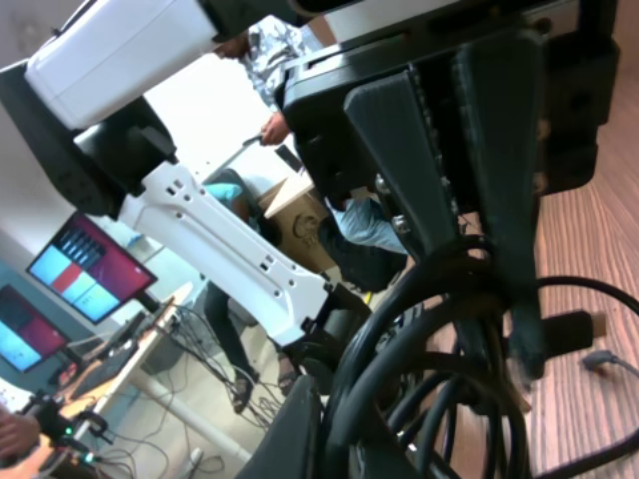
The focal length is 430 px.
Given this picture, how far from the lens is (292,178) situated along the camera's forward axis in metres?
2.553

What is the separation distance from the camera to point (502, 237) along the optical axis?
9.6 cm

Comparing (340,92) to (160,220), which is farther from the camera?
(160,220)

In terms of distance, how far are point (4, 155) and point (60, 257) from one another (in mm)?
2106

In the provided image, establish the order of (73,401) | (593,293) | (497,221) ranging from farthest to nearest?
(73,401) → (593,293) → (497,221)

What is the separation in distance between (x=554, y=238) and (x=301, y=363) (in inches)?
13.36

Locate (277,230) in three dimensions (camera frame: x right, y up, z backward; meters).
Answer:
(-0.256, 0.054, -2.700)

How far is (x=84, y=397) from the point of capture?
1.577m

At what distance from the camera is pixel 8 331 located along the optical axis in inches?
82.55

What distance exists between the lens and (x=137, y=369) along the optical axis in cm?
151.2

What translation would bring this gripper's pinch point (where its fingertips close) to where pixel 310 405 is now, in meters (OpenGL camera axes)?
(-0.004, 0.005, 0.018)

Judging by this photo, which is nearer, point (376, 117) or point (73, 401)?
point (376, 117)

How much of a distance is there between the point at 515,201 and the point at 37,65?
33.8 cm

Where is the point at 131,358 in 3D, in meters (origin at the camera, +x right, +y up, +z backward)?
(-0.657, -0.417, -1.529)

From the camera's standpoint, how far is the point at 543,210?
55.9cm

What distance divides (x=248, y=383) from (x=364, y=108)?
8.891ft

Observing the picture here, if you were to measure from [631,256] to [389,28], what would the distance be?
41.8 centimetres

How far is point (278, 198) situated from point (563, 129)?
2415mm

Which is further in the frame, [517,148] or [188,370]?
[188,370]

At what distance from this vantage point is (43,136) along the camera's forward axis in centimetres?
32.7

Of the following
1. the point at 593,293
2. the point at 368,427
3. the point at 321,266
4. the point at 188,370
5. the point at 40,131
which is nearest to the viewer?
the point at 368,427

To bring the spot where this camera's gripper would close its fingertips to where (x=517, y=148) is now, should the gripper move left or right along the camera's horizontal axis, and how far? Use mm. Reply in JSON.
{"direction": "right", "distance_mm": 42}

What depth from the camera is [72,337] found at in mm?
2172

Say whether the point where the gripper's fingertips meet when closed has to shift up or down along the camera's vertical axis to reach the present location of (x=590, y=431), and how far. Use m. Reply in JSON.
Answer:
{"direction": "down", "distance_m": 0.114}

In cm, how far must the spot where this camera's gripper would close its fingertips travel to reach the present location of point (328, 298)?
32.3

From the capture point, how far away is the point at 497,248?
0.096 metres

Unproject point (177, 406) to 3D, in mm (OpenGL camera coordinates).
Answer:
(-548, -649, -1690)
